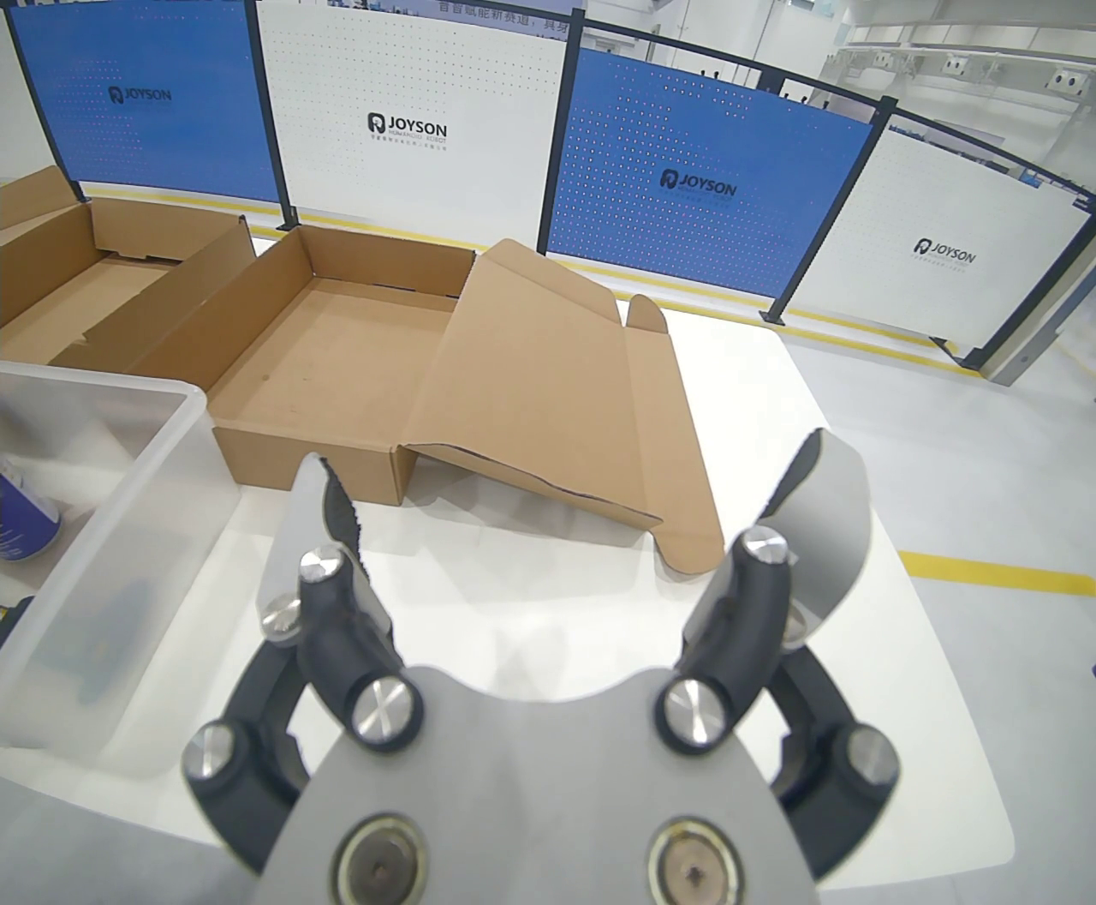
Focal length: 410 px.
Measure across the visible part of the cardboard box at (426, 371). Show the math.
Actual span ~ 48.1 cm
Endpoints: (183, 322), (692, 425)
Apparent span = sqrt((692 - 183)**2 + (425 - 322)**2) = 519 px
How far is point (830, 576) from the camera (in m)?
0.07
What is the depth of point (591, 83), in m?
1.81
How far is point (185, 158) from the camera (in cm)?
215.8
